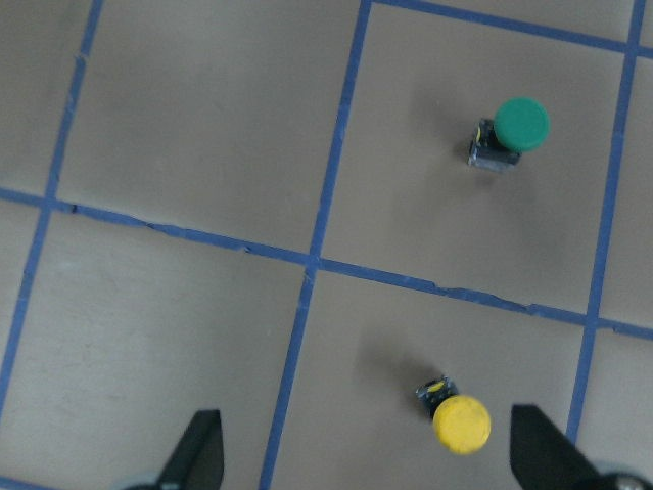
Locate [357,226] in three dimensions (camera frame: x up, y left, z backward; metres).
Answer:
(0.016, -0.026, -0.406)

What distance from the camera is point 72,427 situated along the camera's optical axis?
0.40 meters

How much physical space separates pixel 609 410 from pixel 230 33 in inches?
17.88

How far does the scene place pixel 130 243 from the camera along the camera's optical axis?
1.345 ft

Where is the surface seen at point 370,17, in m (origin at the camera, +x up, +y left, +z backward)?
(0.198, -0.038, -0.415)

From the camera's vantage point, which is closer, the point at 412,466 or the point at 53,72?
the point at 412,466

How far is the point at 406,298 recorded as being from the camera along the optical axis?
15.82 inches

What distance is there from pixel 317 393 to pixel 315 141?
0.704ft

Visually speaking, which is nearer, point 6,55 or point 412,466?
point 412,466

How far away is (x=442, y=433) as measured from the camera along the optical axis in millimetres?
326

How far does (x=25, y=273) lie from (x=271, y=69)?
0.913 feet

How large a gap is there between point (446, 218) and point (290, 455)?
239mm

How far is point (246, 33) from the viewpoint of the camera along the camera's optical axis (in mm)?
417

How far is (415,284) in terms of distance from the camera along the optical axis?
40.2cm

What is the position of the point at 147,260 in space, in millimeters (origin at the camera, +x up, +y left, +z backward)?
(-13, 154, -409)

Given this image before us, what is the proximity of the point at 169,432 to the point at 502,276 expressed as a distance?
0.31m

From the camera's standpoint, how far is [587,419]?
1.278 feet

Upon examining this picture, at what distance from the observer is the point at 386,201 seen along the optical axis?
0.41m

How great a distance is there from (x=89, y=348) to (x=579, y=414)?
416 mm

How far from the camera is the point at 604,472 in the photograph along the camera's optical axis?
0.38 metres
